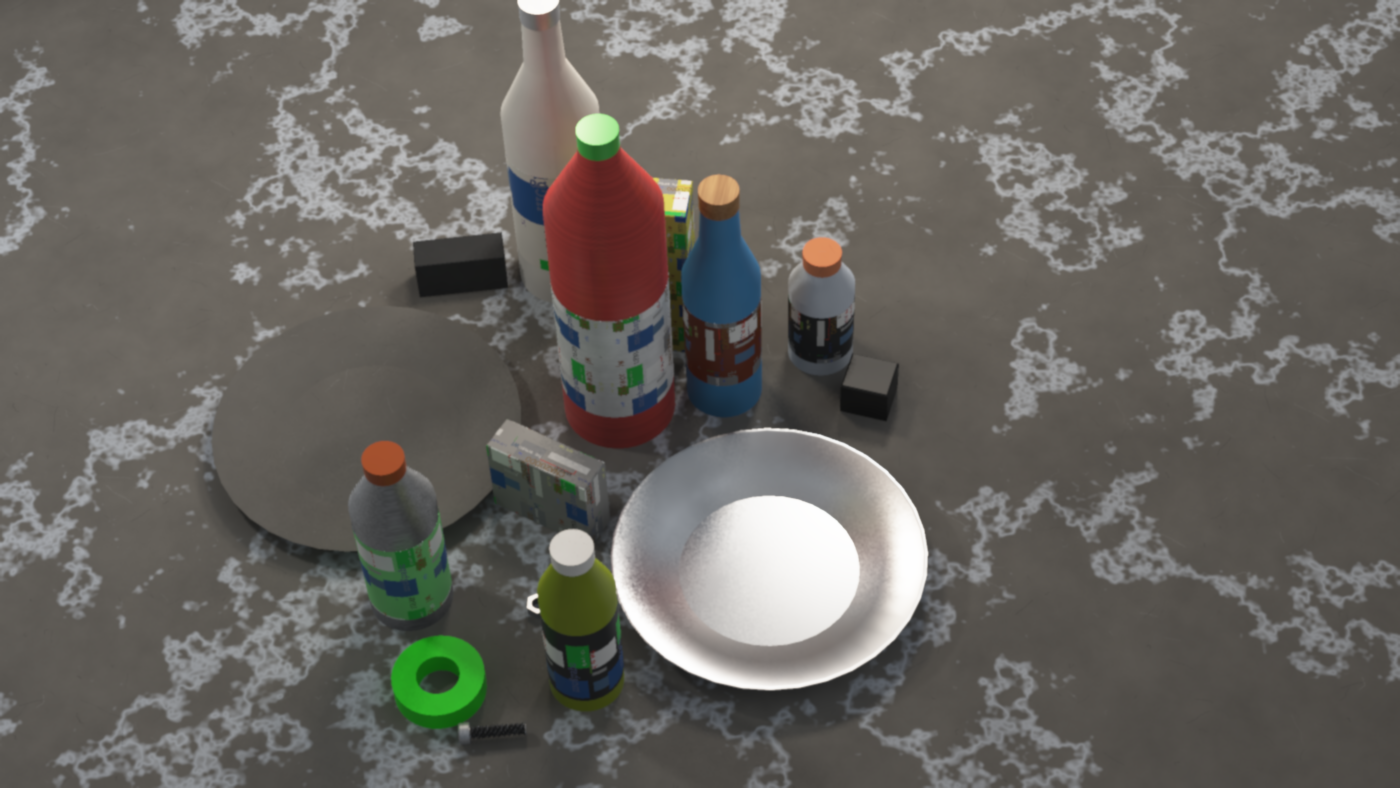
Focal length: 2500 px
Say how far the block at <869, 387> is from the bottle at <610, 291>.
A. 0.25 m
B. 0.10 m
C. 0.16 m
A
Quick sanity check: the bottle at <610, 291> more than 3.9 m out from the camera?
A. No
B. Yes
A
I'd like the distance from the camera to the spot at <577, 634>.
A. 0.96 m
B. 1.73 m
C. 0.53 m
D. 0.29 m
B
